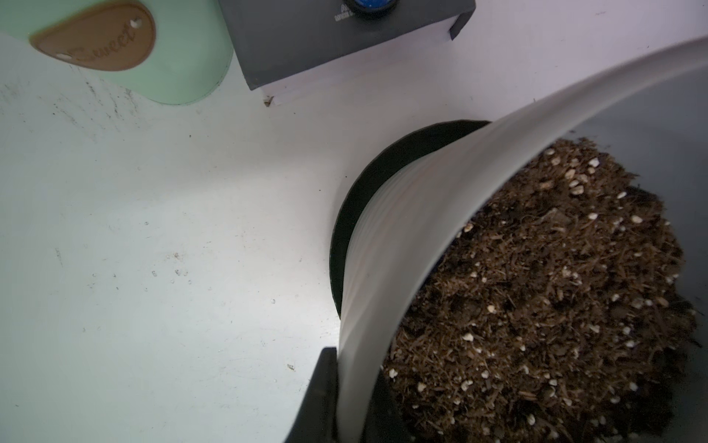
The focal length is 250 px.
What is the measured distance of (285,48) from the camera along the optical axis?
17.3 cm

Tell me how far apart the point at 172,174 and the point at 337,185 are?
0.487 ft

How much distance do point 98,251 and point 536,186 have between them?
34.9 cm

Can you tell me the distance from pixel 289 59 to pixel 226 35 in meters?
0.07

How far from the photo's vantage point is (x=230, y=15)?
0.557ft

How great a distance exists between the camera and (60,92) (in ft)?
0.70

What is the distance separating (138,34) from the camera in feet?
0.45

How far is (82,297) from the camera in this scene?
23.4 cm

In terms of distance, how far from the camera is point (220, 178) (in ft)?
0.73

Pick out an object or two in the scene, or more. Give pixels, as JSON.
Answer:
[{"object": "black saucer", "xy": [356, 199]}]

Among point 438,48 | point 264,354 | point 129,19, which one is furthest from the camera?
point 264,354

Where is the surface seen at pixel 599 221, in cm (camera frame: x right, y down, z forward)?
(13.1, 0.1, 12.9)

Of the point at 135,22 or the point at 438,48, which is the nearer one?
the point at 135,22

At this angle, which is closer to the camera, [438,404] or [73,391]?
[438,404]

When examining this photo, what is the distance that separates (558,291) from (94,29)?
269 mm

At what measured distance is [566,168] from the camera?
0.13 m

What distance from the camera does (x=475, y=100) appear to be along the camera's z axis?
219mm

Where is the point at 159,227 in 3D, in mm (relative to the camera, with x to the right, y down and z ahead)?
(-176, 8, 228)
